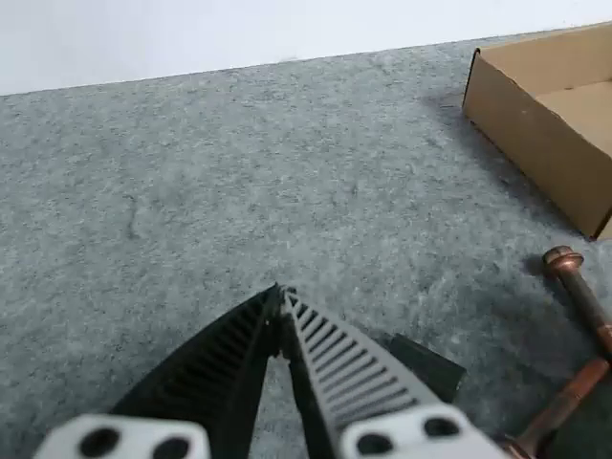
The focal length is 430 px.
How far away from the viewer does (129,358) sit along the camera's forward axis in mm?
213

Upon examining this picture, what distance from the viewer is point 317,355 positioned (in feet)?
0.32

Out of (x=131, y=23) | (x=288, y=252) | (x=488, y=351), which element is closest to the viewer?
(x=488, y=351)

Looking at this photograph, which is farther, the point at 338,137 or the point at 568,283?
the point at 338,137

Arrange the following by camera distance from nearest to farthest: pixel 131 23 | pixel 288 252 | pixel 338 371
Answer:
pixel 338 371, pixel 288 252, pixel 131 23

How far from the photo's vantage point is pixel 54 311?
23.7cm

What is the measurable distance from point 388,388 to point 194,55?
402 millimetres

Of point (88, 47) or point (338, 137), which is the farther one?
point (88, 47)

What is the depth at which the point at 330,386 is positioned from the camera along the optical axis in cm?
8.8

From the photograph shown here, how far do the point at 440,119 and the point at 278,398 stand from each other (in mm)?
248

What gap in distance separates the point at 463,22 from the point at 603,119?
0.17 meters

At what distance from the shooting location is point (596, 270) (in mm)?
227

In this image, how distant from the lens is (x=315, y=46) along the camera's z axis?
0.42m

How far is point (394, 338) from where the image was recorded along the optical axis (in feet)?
0.64

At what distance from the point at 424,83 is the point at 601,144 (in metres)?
0.15

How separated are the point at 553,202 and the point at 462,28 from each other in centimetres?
24.1

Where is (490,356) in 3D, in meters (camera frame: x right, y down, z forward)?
(0.085, 0.057, 0.199)

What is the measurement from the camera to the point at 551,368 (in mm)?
192

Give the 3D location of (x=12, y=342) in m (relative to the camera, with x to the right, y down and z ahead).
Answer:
(-0.152, 0.057, 0.225)

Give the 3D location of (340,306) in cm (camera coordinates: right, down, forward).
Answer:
(1.8, 3.8, 22.3)

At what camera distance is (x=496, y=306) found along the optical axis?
8.52 inches

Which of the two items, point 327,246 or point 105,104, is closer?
point 327,246

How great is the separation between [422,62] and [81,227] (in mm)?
323
